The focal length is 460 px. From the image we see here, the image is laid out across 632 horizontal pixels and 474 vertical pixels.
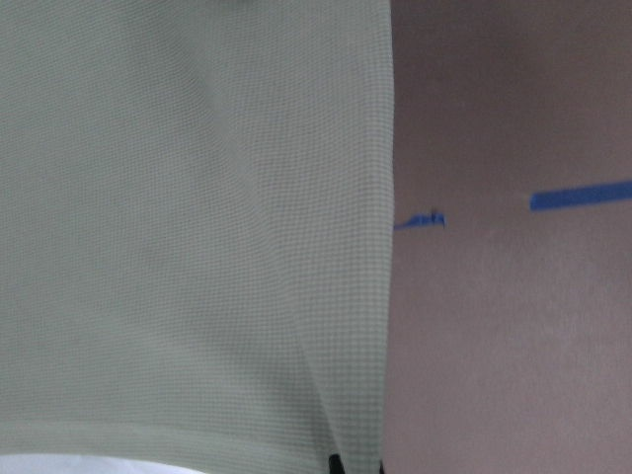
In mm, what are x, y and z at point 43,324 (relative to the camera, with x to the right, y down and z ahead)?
(-151, 49, 252)

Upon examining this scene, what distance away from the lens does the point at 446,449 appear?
0.308 m

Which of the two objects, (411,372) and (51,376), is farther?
(411,372)

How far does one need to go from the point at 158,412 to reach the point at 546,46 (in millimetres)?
265

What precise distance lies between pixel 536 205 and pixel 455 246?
4.8cm

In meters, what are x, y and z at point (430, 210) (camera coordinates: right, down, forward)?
(0.065, -0.014, 0.263)

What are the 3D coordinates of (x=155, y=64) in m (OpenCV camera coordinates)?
(-0.085, -0.090, 0.240)

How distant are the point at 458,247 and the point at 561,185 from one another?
0.063 m

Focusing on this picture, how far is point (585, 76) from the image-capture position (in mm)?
230

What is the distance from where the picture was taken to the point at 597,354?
10.40 inches

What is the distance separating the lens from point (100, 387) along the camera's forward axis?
9.30 inches

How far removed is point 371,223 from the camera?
168 millimetres

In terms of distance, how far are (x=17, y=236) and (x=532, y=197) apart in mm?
293

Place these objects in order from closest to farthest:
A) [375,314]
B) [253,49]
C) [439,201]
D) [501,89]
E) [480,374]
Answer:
[375,314] < [253,49] < [501,89] < [439,201] < [480,374]

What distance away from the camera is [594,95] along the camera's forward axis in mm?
231

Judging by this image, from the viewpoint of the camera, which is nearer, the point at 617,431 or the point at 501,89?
the point at 501,89

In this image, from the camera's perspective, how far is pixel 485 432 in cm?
29.4

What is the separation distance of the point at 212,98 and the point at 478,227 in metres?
0.160

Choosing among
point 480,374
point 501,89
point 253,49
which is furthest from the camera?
point 480,374

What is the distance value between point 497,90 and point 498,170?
42 mm

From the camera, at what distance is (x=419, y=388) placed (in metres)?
0.295

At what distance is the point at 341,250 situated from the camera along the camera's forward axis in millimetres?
169
